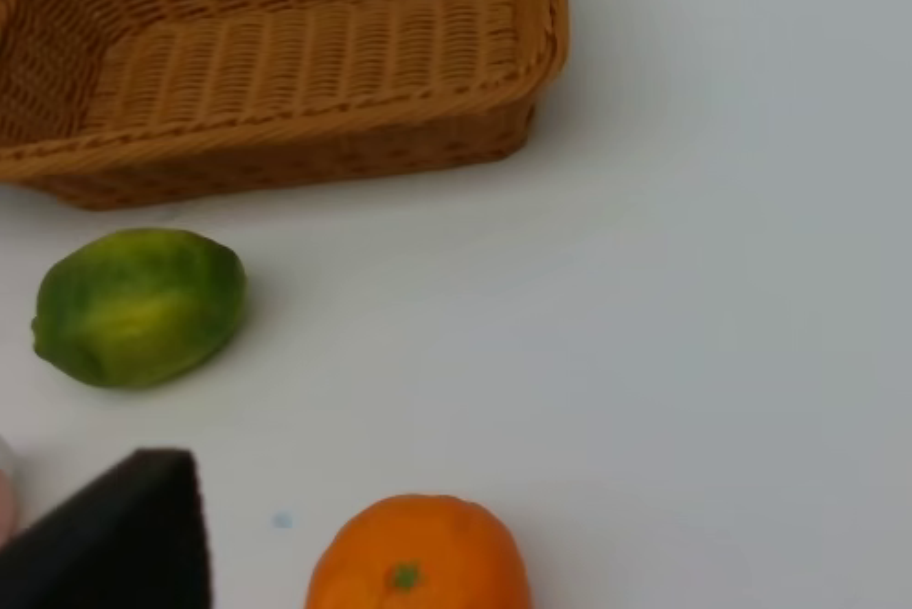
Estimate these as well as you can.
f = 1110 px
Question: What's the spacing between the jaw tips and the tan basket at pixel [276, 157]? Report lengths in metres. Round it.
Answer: 0.42 metres.

